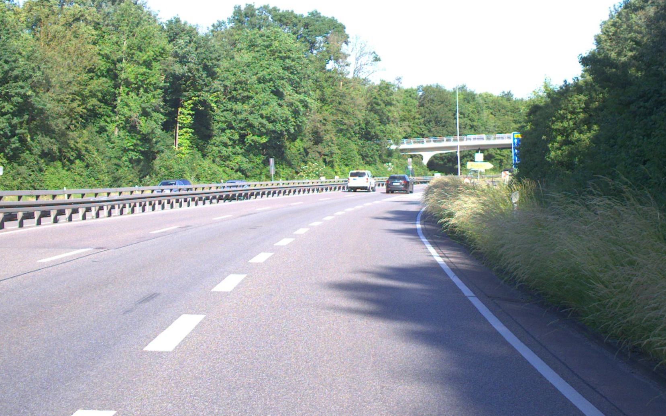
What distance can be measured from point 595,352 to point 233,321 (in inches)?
155

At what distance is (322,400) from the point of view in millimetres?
9517

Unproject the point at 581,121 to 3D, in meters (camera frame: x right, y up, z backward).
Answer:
(9.16, 3.16, -50.65)

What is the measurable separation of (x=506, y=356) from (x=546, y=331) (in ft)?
6.99

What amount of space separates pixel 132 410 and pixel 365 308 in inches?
293

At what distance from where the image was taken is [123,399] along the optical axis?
369 inches

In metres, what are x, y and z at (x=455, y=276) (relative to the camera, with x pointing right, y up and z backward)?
(1.88, -1.05, -21.17)

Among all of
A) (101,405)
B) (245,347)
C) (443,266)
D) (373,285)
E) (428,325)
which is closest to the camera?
(101,405)

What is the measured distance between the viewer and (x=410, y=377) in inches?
422

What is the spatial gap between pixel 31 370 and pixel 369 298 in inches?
280

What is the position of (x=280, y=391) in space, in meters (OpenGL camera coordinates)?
(-0.38, -1.31, -9.88)

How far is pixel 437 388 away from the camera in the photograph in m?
10.0

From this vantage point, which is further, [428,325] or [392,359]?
[428,325]

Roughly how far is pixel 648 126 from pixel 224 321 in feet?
63.1

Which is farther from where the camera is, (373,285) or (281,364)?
(373,285)

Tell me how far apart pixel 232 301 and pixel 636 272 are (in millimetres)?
6877

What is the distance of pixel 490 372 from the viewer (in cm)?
1107

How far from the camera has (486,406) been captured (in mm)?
9390

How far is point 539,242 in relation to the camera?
47.1 ft

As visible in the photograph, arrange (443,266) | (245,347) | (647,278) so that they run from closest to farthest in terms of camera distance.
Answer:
(647,278)
(245,347)
(443,266)

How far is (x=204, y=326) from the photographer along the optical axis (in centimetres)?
1391

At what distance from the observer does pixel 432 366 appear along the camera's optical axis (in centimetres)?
1129

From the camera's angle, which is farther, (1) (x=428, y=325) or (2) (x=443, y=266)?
(2) (x=443, y=266)
